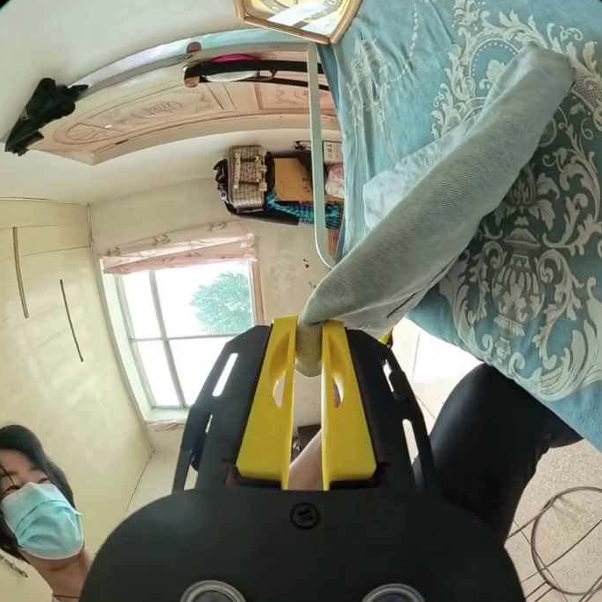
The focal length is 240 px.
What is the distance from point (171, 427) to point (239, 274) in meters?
2.507

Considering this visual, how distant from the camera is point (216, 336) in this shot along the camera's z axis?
9.882 feet

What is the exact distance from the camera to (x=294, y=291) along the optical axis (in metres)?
2.862

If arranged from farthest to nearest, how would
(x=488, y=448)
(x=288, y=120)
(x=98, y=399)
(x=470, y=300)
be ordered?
1. (x=98, y=399)
2. (x=288, y=120)
3. (x=470, y=300)
4. (x=488, y=448)

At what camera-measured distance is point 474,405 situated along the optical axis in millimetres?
222

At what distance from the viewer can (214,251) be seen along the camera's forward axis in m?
2.578

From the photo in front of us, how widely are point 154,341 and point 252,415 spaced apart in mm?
3585

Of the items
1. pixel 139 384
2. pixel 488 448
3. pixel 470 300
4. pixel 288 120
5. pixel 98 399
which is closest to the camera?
pixel 488 448

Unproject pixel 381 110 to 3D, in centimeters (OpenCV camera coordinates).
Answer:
(16.1, -39.6, 41.1)

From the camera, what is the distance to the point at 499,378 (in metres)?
0.209

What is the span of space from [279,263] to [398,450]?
8.976 feet

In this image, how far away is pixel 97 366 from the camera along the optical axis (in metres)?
2.429

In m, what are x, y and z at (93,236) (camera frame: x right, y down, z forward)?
(-2.613, -0.885, 2.424)

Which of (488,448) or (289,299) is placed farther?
(289,299)

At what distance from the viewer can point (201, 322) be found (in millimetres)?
3007

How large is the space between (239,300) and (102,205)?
7.078ft

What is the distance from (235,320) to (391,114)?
288.3 cm

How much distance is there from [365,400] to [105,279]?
3584mm

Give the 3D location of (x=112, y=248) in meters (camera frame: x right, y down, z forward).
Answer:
(-2.261, -0.684, 2.447)

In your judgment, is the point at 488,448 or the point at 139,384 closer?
the point at 488,448

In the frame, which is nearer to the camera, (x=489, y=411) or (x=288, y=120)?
(x=489, y=411)

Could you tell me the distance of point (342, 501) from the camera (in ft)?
0.139

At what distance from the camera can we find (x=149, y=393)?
3239 mm
